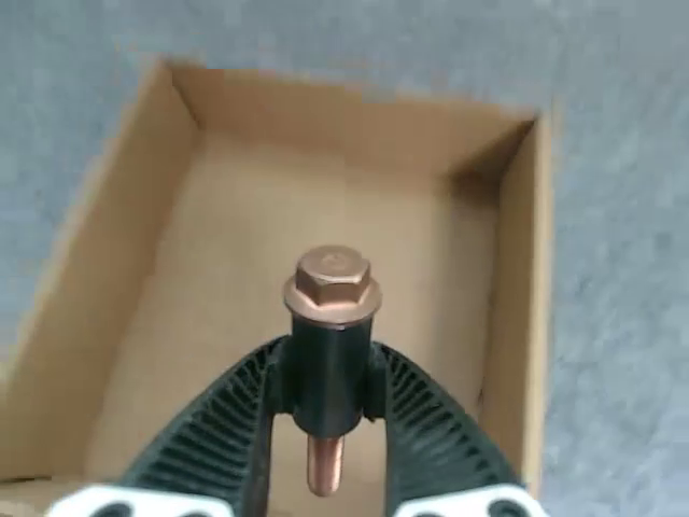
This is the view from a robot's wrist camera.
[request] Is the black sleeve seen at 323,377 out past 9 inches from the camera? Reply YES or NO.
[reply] NO.
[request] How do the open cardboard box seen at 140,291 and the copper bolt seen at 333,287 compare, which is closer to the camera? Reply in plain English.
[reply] The copper bolt is nearer.
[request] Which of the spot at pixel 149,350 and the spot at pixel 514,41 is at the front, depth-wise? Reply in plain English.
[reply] That would be the spot at pixel 149,350.
